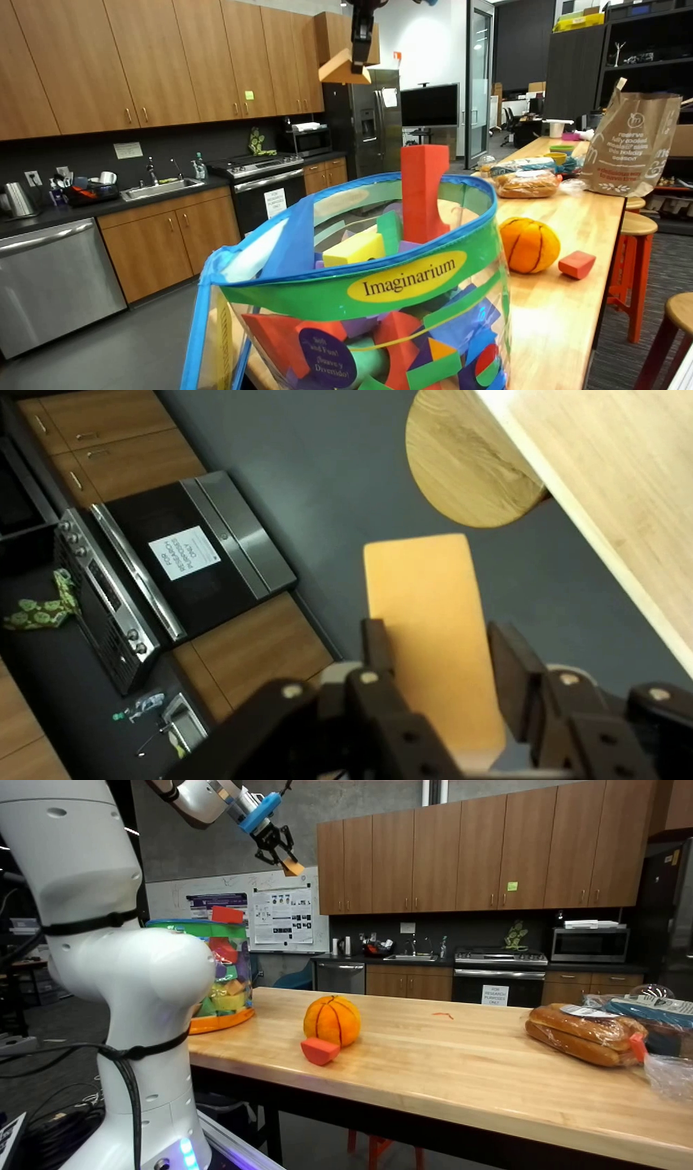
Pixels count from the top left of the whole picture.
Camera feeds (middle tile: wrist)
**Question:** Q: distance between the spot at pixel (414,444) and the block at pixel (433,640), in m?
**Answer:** ~0.983m

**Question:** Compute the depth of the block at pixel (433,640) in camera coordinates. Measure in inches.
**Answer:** About 6.5in.

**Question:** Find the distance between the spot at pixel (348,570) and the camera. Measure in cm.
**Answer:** That's 241.9cm.

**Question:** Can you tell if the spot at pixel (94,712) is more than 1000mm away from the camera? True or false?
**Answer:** True.

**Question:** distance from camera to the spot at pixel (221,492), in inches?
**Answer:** That's 107.1in.

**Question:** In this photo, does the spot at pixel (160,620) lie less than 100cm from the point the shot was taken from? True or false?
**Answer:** False.

